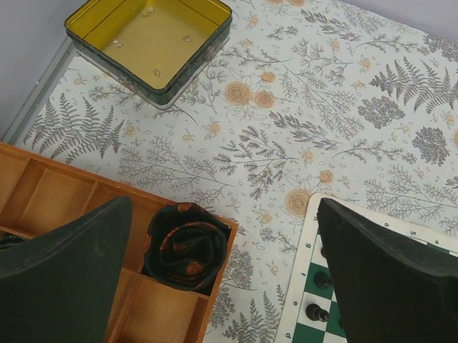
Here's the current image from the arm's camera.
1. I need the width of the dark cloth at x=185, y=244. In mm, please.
87 mm.
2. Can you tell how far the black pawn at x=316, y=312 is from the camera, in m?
0.392 m.
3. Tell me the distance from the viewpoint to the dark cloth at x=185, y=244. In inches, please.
14.3 in.
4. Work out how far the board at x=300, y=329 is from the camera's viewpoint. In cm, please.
39.6 cm.
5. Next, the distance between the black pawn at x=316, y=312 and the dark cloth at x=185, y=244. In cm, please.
17.9 cm.
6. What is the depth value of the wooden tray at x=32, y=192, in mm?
406 mm.
